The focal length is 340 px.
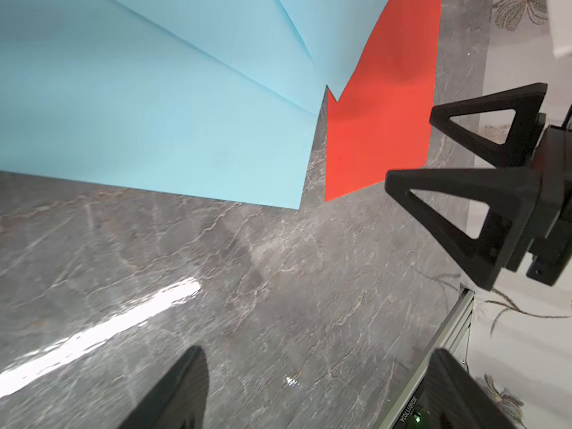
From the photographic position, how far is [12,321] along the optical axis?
130mm

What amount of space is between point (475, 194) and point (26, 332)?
19.4 centimetres

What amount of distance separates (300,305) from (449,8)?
33.9cm

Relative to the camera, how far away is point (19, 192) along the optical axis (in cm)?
12.1

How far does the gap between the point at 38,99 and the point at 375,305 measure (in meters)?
0.321

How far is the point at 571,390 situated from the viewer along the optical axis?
24.18 inches

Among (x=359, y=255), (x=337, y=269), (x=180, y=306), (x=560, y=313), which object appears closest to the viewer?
(x=180, y=306)

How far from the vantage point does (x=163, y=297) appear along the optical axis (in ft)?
0.558

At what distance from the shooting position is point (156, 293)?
0.548ft

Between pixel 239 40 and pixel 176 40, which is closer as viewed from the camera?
pixel 176 40

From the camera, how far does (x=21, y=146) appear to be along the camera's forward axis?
11.8 cm

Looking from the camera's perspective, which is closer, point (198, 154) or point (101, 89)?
point (101, 89)

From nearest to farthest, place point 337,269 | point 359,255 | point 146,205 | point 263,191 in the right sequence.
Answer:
point 146,205
point 263,191
point 337,269
point 359,255

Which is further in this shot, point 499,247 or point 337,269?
point 337,269

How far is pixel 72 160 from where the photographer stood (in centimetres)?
12.9

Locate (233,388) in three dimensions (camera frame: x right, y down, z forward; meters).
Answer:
(-0.031, 0.098, 0.221)

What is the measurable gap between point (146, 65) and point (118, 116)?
23mm

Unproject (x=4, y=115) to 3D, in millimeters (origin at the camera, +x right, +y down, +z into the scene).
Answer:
(-90, -30, 113)

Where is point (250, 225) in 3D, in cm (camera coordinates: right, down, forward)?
(-2.0, 0.5, 20.0)

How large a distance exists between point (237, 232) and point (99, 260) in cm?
6.9

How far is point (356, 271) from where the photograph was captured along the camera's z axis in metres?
0.308

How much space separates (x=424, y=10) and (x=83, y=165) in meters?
0.317

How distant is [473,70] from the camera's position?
0.442 meters
